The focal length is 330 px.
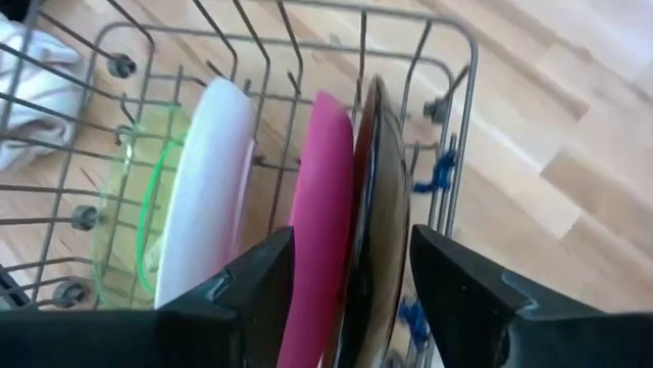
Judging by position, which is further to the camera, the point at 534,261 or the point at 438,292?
the point at 534,261

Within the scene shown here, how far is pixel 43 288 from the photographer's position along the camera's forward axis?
1.166 feet

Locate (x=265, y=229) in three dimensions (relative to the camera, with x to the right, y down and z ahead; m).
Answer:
(-0.064, 0.049, 0.351)

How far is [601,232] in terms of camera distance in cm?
31.2

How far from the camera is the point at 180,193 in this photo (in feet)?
0.504

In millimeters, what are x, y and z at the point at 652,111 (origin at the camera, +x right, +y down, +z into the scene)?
(320, -69, 321)

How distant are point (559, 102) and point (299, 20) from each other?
11.53 inches

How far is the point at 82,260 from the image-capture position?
0.357 metres

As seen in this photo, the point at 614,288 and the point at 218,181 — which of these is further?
the point at 614,288

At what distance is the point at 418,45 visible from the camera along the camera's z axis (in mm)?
343

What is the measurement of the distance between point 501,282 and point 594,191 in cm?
34.1

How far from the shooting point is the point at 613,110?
1.069 feet

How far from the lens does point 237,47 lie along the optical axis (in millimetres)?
386

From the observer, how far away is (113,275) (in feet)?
1.104

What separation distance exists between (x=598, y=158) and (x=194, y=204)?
0.371 meters

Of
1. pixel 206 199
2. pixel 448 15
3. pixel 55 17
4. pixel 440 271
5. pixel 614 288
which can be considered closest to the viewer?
pixel 440 271

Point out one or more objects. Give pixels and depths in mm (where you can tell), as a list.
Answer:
- pale green plate (128, 204)
- white plate (204, 185): 161 mm
- magenta-pink plate (322, 204)

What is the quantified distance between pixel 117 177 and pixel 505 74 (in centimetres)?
43.7
